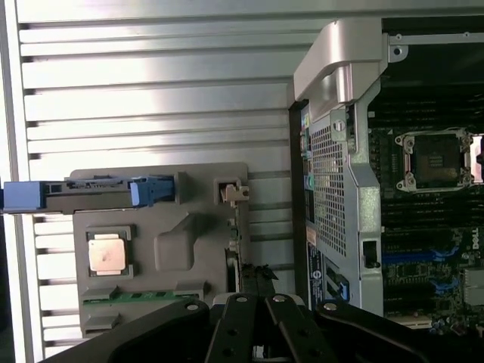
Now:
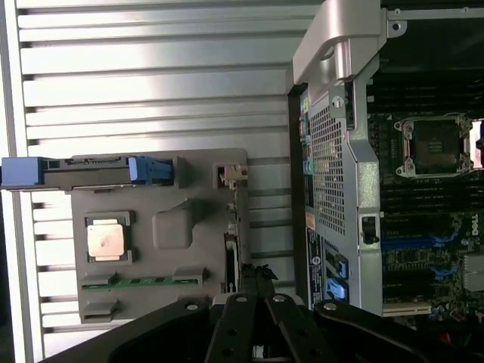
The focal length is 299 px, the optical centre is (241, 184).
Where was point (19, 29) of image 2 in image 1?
[20, 43]
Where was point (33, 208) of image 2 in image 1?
[34, 222]
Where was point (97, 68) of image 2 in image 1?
[98, 82]
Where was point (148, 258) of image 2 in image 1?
[149, 272]
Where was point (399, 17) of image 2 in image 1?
[400, 42]
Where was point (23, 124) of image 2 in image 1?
[25, 138]
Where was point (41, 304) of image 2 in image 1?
[42, 318]
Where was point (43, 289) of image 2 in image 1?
[44, 302]
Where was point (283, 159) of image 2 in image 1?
[284, 172]
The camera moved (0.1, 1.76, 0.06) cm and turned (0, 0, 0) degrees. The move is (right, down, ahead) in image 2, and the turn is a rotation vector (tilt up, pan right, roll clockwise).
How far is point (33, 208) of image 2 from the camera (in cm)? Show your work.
Match in image 1: (34, 222)
Lens distortion: small
With the camera's turn undone = (34, 222) rotated by (0, 0, 0) degrees = (34, 222)
Parallax in y = 222 - 208 = 14 px
Pixels from centre = 222 - 184 = 38 px
Depth = (focal length × move down - pixels from centre × move ahead) / parallax = (299 × 1.76 - 38 × 0.06) / 14 = (526.24 - 2.28) / 14 = 523.96 / 14 = 37.4 cm
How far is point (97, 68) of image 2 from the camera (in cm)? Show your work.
Match in image 1: (98, 82)
Lens distortion: small
With the camera's turn undone = (98, 82) rotated by (0, 0, 0) degrees = (98, 82)
Parallax in y = 82 - 68 = 14 px
Pixels from centre = 82 - 184 = -102 px
Depth = (focal length × move down - pixels from centre × move ahead) / parallax = (299 × 1.76 - (-102) × 0.06) / 14 = (526.24 - (-6.12)) / 14 = 532.36 / 14 = 38.0 cm
